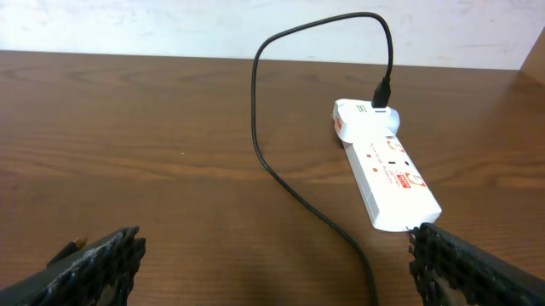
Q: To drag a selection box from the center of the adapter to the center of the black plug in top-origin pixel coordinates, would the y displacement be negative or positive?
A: negative
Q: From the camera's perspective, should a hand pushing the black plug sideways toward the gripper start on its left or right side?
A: right
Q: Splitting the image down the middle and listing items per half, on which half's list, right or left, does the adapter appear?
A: right
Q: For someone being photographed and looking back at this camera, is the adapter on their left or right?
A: left
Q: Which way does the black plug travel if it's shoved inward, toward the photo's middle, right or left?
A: left
